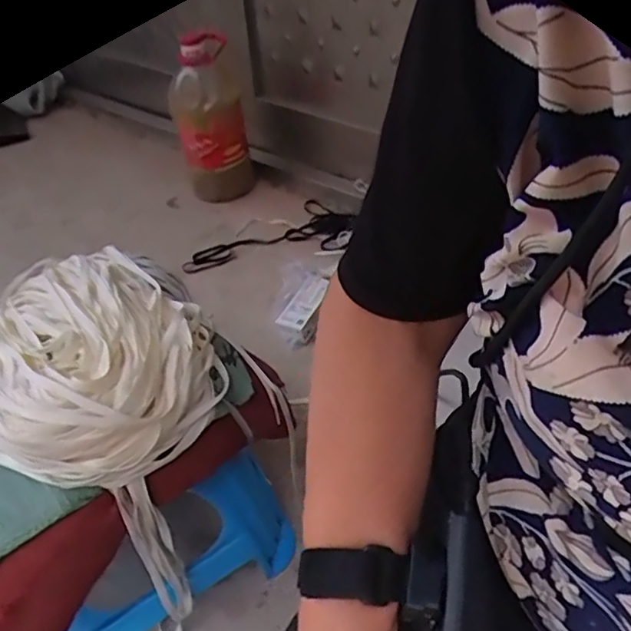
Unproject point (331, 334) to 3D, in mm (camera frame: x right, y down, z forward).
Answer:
(9, 11, 339)

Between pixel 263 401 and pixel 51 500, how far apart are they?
8.59 inches

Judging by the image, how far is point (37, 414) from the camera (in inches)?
18.07

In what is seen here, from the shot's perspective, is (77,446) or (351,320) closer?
(351,320)

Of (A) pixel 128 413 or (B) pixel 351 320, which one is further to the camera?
(A) pixel 128 413

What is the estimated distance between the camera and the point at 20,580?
459 mm

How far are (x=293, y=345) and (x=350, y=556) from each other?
724 mm

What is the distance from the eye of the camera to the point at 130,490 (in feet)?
1.639

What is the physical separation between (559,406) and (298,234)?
41.65 inches

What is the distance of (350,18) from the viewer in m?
1.128

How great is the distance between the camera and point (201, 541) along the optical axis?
807 millimetres

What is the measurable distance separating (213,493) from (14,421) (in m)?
0.317

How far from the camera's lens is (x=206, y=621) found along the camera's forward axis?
0.701m

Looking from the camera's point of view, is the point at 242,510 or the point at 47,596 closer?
the point at 47,596

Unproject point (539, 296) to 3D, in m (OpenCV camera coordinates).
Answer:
(0.093, -0.008, 0.243)

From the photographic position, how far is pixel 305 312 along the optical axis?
1.023 meters

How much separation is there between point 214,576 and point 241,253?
75.9 cm

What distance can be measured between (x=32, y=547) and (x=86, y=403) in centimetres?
12.2

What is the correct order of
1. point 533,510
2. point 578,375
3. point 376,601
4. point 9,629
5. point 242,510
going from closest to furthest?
point 578,375, point 376,601, point 533,510, point 9,629, point 242,510

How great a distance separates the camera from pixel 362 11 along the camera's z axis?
3.555 feet

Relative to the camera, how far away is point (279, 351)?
1.017 metres

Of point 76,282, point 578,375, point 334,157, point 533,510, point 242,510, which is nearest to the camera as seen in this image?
point 578,375

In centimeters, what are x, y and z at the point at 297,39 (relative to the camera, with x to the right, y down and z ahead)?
(-3.8, -57.7, 122.8)
